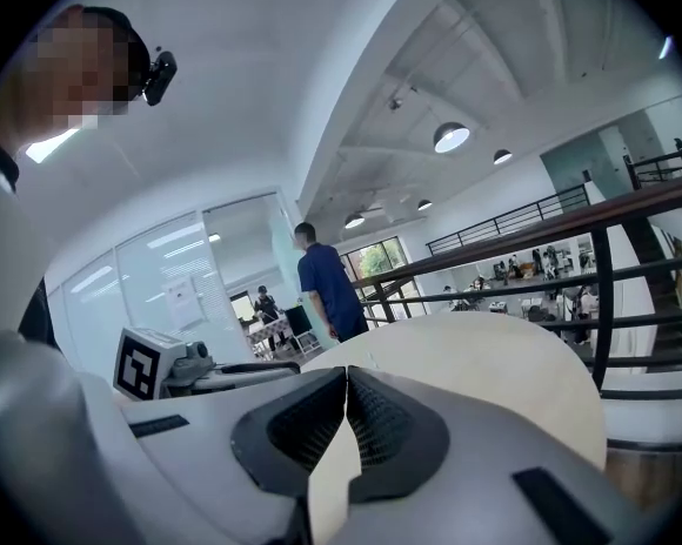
Operator: how about the point at x=220, y=340, is it farther than 2.8 ft from the camera
A: Yes B: No
Robot: A
Operator: How far off is the point at x=287, y=369 from whoever took this picture?
A: 0.3 ft B: 0.2 ft C: 1.1 ft D: 0.6 ft
Robot: D
Operator: What is the Euclidean distance between the point at x=220, y=340 and the point at x=343, y=331?
A: 4.1 ft B: 2.8 ft
Robot: A
Operator: Is the point at x=510, y=228 more distant from the camera than 11 ft?
A: Yes B: No
Robot: A
Operator: Depth ordering question: the point at x=343, y=331 in front of the point at x=454, y=226 relative to the camera?
A: Yes B: No
Robot: A
Operator: how far is the point at x=454, y=226 from the point at x=335, y=228 in real life
A: 29.5 ft B: 14.9 ft
Robot: B
Operator: Estimate the distance from the camera to the point at x=335, y=228.
A: 16.4 ft B: 68.6 ft C: 33.6 ft
Robot: A
Operator: For the log: distance between the point at x=510, y=228 and the point at x=287, y=369?
A: 15.7 ft B: 47.9 ft C: 33.0 ft D: 22.8 ft
Robot: D
